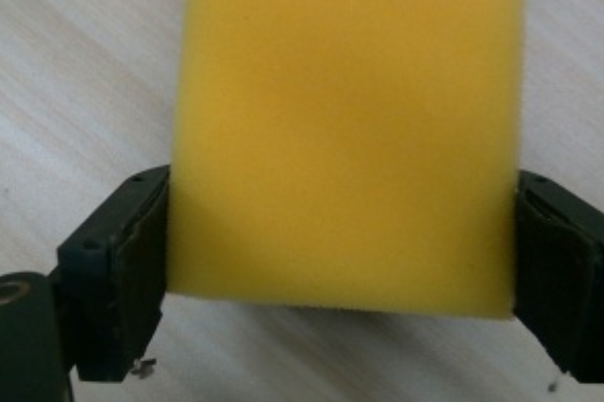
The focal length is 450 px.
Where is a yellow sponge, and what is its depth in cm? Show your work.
Position in the image: (345, 159)
Opposite edges: (177, 105), (517, 117)
Size in pixels = sqrt((517 - 177)^2 + (117 - 105)^2) = 340 px
Physical size ≈ 6.6 cm
Depth = focal length * physical size / size in pixels = 450 * 6.6 / 340 = 8.7 cm
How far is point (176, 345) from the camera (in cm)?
12.4
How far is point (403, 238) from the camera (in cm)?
8.3
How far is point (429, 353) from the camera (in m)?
0.122
